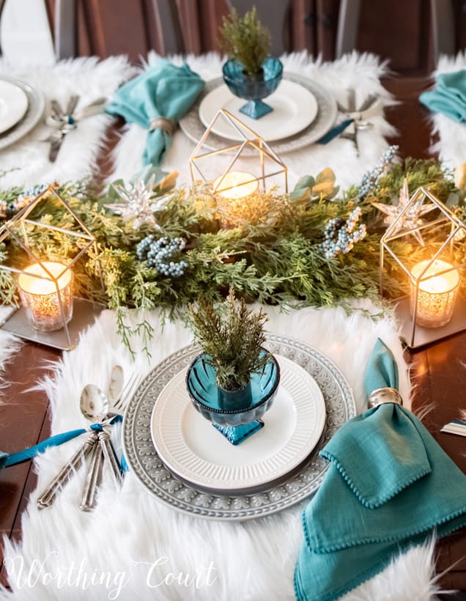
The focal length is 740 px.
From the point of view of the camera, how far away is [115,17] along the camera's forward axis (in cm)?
267

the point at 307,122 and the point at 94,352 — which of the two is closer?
the point at 94,352

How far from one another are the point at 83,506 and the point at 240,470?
18 centimetres

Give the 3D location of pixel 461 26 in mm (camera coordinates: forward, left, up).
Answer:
(2674, -823, 983)

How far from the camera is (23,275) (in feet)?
3.57

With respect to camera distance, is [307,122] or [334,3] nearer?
[307,122]

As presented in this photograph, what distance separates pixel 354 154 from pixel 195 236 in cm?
41

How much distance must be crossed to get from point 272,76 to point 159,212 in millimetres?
420

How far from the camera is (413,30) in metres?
2.62

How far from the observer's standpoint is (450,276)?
3.40 ft

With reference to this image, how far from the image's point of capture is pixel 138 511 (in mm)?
815

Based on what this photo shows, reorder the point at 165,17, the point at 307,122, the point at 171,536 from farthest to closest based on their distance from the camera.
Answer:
the point at 165,17 → the point at 307,122 → the point at 171,536

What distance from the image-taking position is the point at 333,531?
0.75 m

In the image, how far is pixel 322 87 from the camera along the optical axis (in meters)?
1.54

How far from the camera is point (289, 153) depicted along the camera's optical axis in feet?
4.60

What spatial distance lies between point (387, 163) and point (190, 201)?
321mm

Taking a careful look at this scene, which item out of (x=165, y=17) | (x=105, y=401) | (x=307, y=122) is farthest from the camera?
(x=165, y=17)

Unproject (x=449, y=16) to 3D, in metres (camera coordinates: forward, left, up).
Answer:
(1.75, -0.51, 0.67)

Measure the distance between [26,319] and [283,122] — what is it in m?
0.65

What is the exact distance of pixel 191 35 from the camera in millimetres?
2656

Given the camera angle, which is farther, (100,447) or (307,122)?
(307,122)

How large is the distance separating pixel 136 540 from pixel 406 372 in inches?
16.0

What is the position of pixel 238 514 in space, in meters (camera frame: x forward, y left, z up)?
(0.80, -0.01, -0.23)
